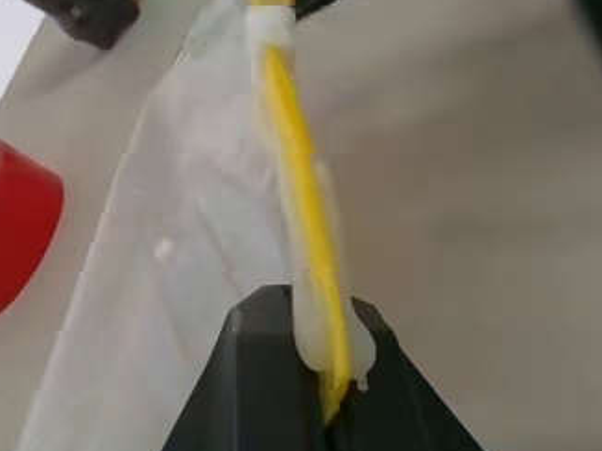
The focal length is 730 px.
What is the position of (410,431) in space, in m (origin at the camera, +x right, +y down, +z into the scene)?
(0.010, 0.019, 0.068)

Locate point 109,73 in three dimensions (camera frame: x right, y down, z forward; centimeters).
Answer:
(-13.0, -10.4, 49.0)

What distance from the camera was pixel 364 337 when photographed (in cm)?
7.4

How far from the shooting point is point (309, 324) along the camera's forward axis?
7.4cm

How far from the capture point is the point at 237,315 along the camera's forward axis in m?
0.077

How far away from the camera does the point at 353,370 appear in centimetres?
7.2

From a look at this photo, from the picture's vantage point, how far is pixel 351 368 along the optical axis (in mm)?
71

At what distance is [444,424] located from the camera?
70 millimetres

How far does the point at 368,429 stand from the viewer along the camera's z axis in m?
0.067

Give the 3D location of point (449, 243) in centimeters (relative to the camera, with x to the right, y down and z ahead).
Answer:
(4.2, 0.5, 21.6)

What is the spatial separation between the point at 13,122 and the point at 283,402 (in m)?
0.566

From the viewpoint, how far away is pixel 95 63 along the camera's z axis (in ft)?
1.707

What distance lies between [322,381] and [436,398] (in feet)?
0.036

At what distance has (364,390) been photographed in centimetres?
7.0
